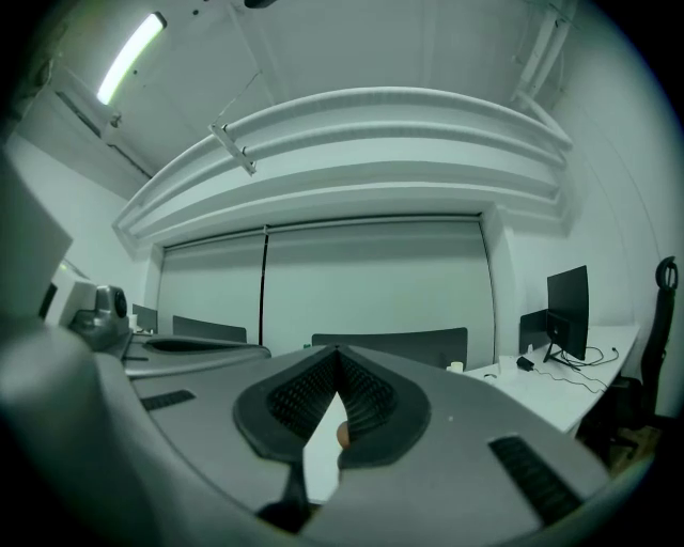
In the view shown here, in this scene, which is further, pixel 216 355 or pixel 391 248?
pixel 391 248

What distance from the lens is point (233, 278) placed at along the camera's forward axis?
4.083 feet

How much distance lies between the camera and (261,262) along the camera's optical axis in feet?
4.05

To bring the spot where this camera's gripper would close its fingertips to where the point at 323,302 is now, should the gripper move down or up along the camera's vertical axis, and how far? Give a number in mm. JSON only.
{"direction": "down", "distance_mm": 182}

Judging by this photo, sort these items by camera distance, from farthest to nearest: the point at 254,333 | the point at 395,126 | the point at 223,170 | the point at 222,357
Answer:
the point at 254,333
the point at 223,170
the point at 395,126
the point at 222,357

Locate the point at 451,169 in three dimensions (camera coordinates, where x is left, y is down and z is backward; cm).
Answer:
(-76.4, -68.8, -87.9)

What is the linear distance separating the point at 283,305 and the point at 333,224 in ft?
2.30

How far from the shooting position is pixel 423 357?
679 mm

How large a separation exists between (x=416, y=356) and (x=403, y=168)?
1133mm

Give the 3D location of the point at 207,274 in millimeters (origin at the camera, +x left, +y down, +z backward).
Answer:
(1289, 52, -1302)

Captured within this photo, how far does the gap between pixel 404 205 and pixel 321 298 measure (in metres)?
0.86

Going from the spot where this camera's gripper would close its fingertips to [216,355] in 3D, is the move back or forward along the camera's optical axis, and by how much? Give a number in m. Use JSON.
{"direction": "back", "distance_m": 0.025}

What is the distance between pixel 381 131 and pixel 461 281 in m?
1.07

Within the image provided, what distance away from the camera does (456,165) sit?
0.83 metres

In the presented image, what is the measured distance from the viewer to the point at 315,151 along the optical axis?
1.01 meters

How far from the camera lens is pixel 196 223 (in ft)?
3.97

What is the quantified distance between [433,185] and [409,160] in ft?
0.80

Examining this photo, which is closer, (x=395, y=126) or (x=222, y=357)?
(x=222, y=357)

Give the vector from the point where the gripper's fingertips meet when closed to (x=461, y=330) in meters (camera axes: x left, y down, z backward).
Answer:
(-0.617, 0.262, -0.571)

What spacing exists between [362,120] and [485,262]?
56.15 inches

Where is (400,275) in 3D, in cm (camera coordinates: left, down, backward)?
(-40.1, 4.3, -105.0)

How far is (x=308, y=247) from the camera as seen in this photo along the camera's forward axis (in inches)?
47.12

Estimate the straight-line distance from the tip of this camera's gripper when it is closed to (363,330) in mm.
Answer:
981

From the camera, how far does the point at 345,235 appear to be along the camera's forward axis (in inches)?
46.13

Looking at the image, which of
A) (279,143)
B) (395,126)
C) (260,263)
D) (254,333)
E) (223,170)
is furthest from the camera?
(260,263)

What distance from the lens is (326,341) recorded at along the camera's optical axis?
29.73 inches

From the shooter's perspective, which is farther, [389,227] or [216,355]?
[389,227]
